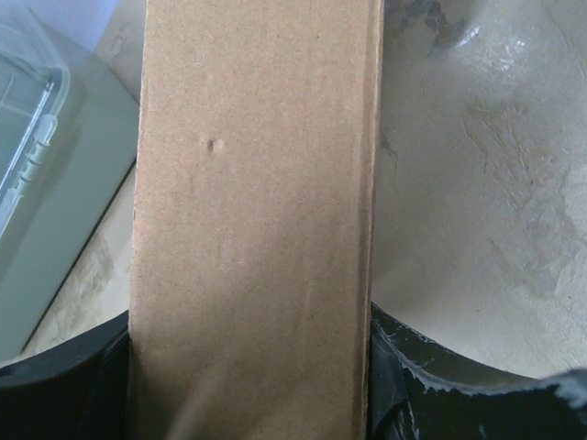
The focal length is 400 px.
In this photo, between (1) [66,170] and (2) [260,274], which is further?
(1) [66,170]

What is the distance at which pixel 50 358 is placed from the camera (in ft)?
0.265

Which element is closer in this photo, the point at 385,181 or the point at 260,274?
the point at 260,274

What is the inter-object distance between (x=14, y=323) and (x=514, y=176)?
1.843ft

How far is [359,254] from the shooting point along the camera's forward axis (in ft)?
0.314

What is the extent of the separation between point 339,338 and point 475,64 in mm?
236

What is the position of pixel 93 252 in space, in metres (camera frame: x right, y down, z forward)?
(-0.247, 0.040, 0.475)

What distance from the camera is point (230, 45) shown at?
0.328 feet

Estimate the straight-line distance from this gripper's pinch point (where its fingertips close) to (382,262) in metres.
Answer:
0.146

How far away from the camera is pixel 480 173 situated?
0.815 feet

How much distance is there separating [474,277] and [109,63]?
0.517 metres

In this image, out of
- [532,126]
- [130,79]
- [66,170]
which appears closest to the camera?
[532,126]

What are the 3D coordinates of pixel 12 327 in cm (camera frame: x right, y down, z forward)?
(-35.6, 13.6, 48.1)

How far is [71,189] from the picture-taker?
0.408 meters

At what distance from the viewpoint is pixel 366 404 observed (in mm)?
97

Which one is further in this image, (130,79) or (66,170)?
(130,79)

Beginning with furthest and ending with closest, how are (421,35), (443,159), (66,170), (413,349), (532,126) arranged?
(66,170) → (421,35) → (443,159) → (532,126) → (413,349)

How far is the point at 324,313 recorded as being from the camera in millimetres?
95

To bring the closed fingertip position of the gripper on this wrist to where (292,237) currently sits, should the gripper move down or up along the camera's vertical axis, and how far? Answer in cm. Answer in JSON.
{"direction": "up", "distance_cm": 2.1}

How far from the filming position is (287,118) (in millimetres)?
98

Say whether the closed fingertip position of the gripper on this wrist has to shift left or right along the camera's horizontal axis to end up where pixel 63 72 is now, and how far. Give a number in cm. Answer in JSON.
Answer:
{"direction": "left", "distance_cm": 19.1}

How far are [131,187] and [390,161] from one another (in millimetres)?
305

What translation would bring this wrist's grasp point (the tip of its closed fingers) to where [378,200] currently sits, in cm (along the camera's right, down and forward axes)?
(7.3, -3.9, 13.6)

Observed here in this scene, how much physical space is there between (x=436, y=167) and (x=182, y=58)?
0.672 feet

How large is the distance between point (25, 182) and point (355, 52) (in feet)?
1.211

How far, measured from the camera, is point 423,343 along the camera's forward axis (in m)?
0.093

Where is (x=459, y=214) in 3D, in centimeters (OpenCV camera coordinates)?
(10.4, -0.4, 25.2)
